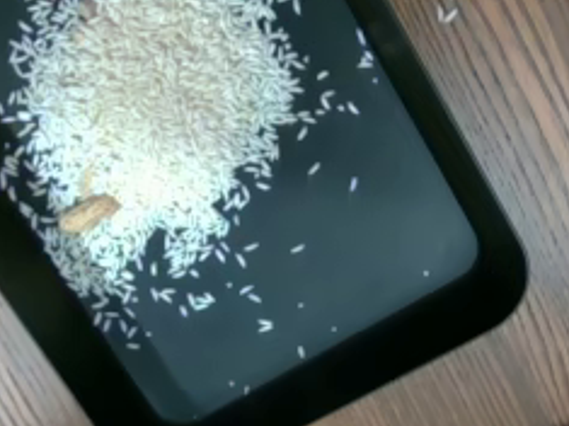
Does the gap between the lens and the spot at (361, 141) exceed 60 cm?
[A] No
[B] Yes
A
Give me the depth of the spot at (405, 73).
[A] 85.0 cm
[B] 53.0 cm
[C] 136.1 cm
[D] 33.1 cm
D
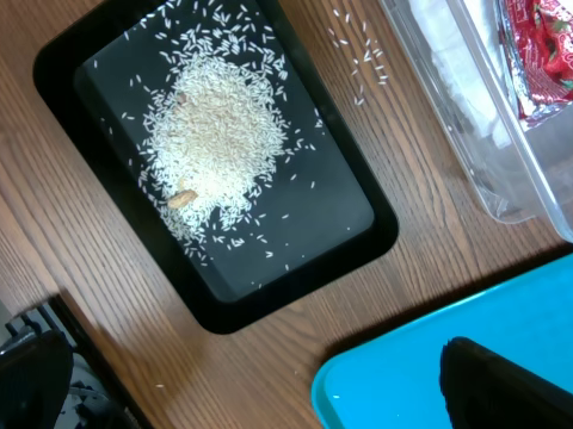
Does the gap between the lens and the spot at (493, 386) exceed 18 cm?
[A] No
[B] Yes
A
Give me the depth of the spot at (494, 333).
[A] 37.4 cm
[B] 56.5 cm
A
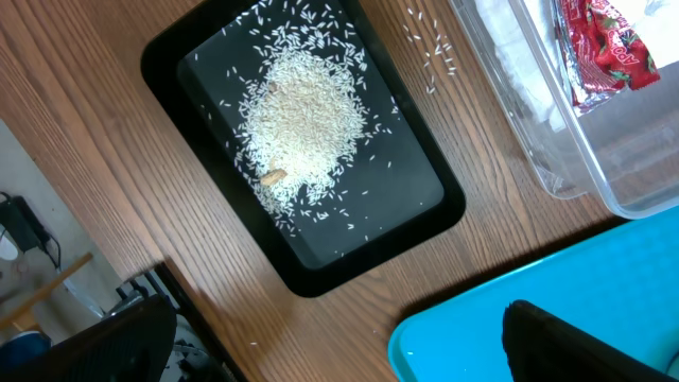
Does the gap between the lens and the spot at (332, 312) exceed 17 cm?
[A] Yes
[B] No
A
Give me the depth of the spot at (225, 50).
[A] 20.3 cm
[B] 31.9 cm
B
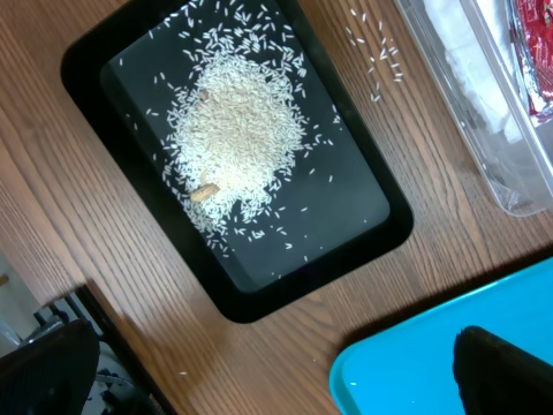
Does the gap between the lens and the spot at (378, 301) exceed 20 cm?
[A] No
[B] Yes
B
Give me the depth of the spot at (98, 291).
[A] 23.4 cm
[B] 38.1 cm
B
